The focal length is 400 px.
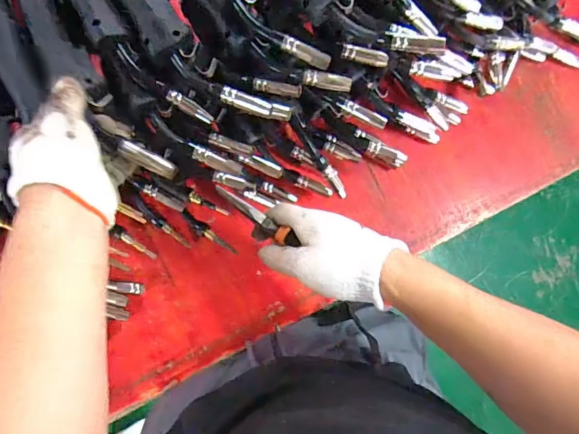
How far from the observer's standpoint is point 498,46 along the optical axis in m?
0.54

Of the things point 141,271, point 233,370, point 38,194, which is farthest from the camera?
point 141,271

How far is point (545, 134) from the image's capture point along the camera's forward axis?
63.5 cm

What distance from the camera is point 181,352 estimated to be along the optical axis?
551 millimetres

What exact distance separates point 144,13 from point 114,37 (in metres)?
0.04

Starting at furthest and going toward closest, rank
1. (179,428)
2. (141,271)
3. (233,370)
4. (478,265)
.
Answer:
(478,265) > (141,271) > (233,370) > (179,428)

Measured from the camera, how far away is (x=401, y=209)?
608 mm

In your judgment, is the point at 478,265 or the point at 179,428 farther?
the point at 478,265

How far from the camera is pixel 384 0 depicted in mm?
452

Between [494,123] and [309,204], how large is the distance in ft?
1.06

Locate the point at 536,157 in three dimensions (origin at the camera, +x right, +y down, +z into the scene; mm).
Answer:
(393, -95, 632)

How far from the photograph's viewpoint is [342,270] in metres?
0.34

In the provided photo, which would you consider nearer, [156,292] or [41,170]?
[41,170]

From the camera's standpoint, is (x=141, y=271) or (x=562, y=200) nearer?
(x=141, y=271)

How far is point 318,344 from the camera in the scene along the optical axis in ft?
1.67

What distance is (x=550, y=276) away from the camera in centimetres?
144.4

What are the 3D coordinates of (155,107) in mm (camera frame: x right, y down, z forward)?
(-144, -118, 433)

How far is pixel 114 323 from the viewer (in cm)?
53.2

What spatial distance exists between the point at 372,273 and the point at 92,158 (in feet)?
0.81

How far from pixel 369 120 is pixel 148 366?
16.92 inches

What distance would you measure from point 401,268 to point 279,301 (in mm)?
264

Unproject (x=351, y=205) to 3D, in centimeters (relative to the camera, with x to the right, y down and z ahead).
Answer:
(9.2, -1.7, 59.4)

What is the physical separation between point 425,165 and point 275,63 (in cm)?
30.4
